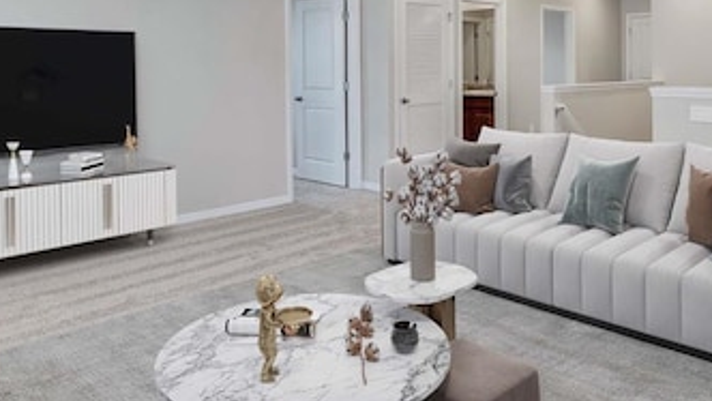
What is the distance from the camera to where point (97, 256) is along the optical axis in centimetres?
478

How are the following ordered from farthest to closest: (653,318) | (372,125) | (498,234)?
(372,125) → (498,234) → (653,318)

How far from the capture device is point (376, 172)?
6.88m

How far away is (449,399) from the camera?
2.05 metres

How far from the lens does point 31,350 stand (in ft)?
10.6

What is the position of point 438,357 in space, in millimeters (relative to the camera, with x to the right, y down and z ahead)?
(273, 502, 2134)

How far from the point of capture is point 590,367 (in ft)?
9.35

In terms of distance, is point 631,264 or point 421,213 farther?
point 631,264

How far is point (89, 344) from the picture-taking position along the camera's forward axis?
3.27m

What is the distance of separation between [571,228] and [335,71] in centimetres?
398

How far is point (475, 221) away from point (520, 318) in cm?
66

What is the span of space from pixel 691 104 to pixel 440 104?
2706 mm

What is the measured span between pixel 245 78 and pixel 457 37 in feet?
8.73

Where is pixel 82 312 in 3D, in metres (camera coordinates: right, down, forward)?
(-1.50, 0.60, 3.70)

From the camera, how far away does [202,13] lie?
5.49 metres

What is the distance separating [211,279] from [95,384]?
1321 mm

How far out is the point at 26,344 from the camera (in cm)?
330

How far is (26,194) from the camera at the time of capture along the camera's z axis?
4.33 metres

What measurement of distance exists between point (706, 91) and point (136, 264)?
183 inches

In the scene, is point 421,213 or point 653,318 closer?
point 421,213

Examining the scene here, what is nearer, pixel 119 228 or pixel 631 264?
pixel 631 264

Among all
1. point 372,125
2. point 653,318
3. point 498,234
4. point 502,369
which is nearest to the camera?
point 502,369

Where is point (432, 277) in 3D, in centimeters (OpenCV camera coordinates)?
(31, 31, 262)
